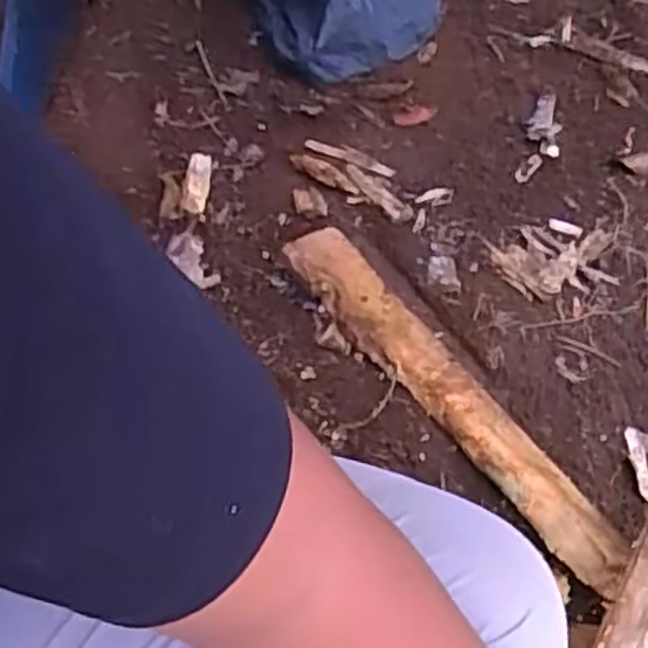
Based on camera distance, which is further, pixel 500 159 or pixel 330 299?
pixel 500 159

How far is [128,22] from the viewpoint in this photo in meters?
1.126

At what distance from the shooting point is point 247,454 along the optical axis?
0.277 meters

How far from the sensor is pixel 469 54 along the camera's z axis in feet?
3.736

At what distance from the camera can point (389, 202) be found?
36.02 inches

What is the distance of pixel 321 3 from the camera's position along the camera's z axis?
1044mm

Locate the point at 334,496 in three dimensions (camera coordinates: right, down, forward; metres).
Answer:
(0.005, 0.062, 0.303)

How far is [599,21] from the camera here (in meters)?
1.259

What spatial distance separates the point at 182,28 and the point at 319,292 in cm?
47.0

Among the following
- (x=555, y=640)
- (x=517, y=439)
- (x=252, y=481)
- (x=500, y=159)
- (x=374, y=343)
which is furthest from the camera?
(x=500, y=159)

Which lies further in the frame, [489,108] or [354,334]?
[489,108]

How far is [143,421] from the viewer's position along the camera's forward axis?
24.5 centimetres

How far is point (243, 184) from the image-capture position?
3.116 feet

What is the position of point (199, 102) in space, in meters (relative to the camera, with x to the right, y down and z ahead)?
(-0.133, -0.245, 1.031)

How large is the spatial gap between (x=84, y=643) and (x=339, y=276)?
0.481 meters

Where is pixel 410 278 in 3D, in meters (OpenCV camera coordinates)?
(0.088, -0.043, 0.855)

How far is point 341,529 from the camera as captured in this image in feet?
0.988

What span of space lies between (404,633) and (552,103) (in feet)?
2.980

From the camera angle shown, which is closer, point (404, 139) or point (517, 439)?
point (517, 439)

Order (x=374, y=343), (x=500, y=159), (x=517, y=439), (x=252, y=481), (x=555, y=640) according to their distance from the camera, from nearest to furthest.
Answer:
(x=252, y=481) → (x=555, y=640) → (x=517, y=439) → (x=374, y=343) → (x=500, y=159)

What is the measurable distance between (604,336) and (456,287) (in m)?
0.165

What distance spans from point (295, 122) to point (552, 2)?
0.491 metres

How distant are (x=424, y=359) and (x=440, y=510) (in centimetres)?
32.6
